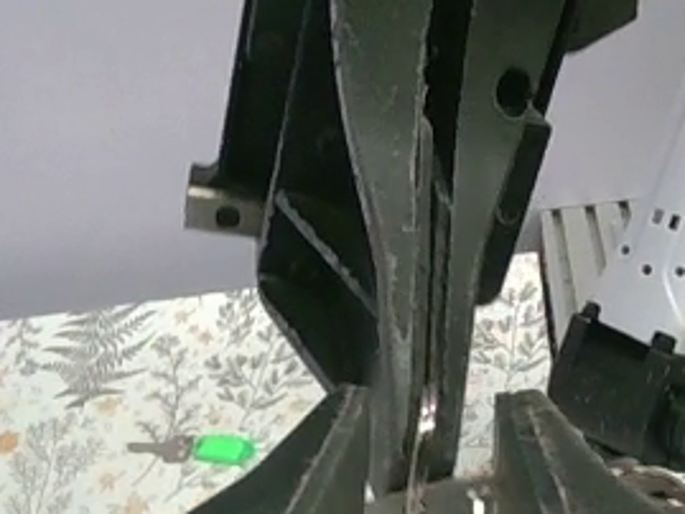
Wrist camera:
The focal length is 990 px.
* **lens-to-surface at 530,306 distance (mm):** 788
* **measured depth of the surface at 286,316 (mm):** 218
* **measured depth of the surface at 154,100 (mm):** 837
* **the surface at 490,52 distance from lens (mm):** 193
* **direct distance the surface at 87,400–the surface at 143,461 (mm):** 97
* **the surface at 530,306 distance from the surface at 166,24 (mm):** 363
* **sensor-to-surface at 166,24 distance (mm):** 795
